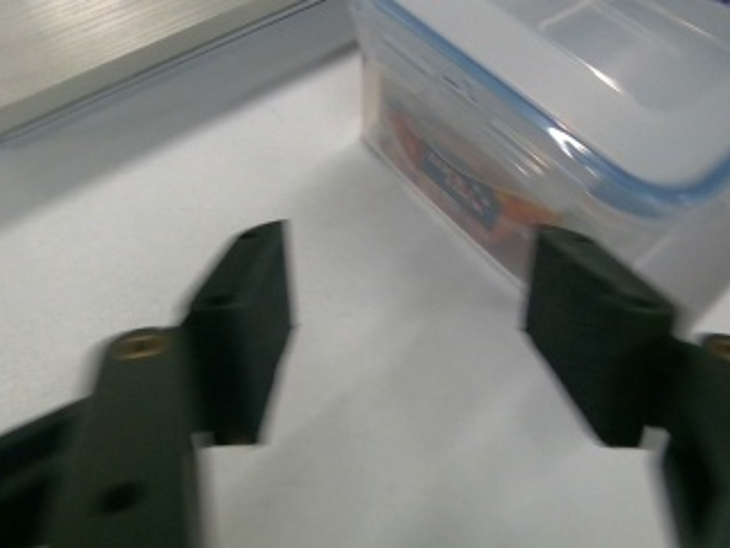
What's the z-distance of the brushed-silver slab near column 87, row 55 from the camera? about 20.4 centimetres
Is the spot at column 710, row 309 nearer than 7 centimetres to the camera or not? no
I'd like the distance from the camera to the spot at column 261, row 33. about 23.7 centimetres
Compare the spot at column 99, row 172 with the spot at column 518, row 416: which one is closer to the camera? the spot at column 518, row 416
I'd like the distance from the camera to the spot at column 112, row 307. about 16.4 centimetres
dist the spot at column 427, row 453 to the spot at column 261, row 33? about 20.4 centimetres
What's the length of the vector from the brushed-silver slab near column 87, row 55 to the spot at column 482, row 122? about 16.7 centimetres
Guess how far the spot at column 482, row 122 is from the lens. about 13.8 centimetres
